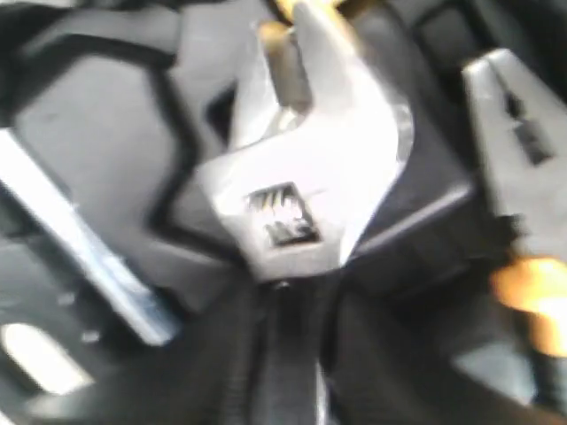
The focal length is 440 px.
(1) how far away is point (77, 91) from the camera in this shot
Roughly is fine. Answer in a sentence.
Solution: I'd estimate 10 cm.
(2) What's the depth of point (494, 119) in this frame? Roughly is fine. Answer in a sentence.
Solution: It's roughly 9 cm from the lens.
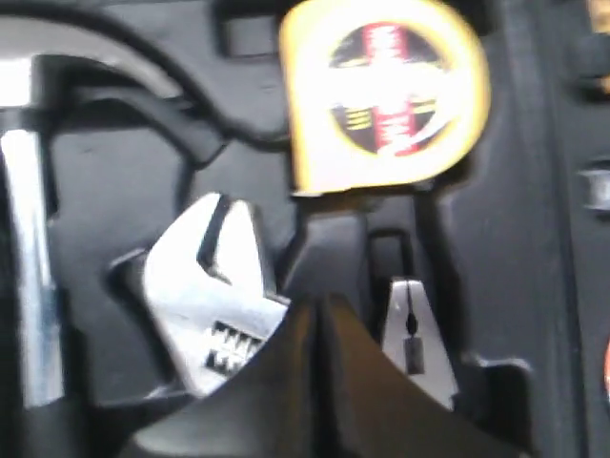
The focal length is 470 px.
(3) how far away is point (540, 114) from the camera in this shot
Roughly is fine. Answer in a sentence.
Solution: I'd estimate 14 cm.
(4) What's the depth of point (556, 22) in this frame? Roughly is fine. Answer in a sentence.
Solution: It's roughly 14 cm from the lens.
